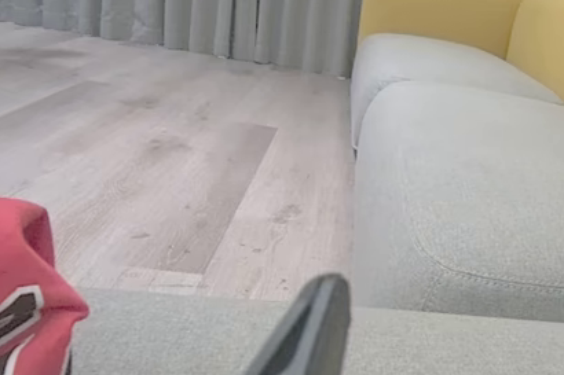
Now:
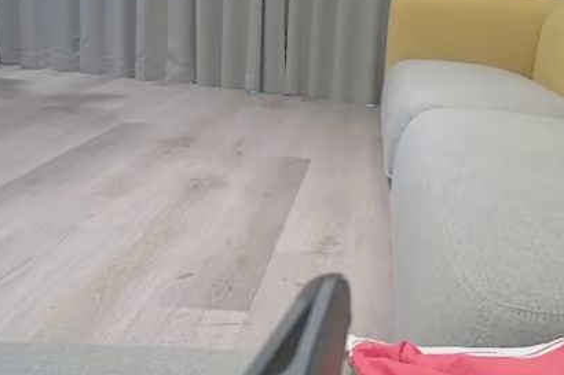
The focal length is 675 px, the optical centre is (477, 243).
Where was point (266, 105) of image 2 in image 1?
[234, 71]
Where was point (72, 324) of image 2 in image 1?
hidden
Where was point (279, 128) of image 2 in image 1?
[247, 95]
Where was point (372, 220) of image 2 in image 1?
[335, 191]
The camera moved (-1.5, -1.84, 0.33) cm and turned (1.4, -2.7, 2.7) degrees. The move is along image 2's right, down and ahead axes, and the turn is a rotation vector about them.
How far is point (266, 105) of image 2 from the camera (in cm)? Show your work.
Same point in image 1: (234, 71)
Lens distortion: small
Corrected for the turn = (234, 71) rotated by (-1.4, 2.7, -2.7) degrees = (263, 102)
Shift in x = 263 - 266 = -3 px, too small to triangulate
Depth ≈ 312.6 cm
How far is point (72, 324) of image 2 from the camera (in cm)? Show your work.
Same point in image 1: hidden, so can't triangulate
Depth ≈ 110.8 cm
